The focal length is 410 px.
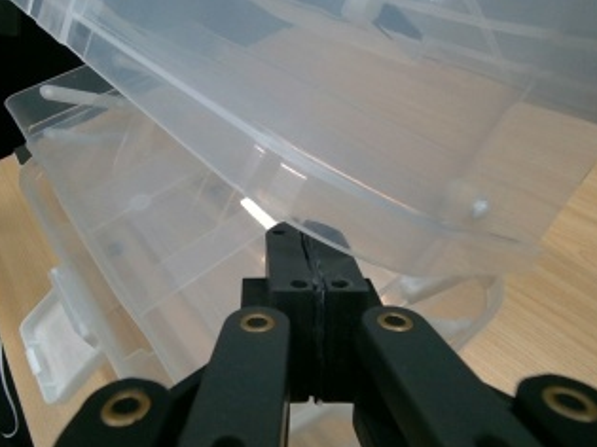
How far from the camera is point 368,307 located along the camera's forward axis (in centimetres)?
8.0

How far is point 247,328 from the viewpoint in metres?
0.07

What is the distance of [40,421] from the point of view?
278 mm

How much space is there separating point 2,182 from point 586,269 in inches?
23.86

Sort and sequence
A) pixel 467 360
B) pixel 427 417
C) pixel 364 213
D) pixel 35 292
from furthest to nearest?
1. pixel 35 292
2. pixel 467 360
3. pixel 364 213
4. pixel 427 417

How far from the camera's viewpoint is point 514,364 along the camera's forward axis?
0.953ft

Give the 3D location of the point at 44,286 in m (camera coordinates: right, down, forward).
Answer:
(-0.236, 0.059, 0.362)

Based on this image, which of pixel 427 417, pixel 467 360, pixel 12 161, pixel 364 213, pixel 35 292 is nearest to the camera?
pixel 427 417

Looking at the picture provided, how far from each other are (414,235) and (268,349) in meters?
0.04

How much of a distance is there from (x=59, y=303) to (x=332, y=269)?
23.8cm

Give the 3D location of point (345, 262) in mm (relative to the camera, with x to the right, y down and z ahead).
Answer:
(10, 8, 90)

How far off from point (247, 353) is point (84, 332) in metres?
0.19

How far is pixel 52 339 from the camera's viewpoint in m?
0.25

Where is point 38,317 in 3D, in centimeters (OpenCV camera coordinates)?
(-17.0, 6.2, 25.5)

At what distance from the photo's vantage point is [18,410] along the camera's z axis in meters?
0.36

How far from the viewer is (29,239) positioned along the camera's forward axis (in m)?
0.40

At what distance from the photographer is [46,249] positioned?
393 mm

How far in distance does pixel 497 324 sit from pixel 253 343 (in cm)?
29.4

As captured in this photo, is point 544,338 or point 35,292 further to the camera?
point 35,292

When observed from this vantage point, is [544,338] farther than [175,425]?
Yes

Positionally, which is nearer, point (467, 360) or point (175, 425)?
point (175, 425)

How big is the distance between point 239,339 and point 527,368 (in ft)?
0.94

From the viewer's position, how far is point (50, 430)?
10.76 inches
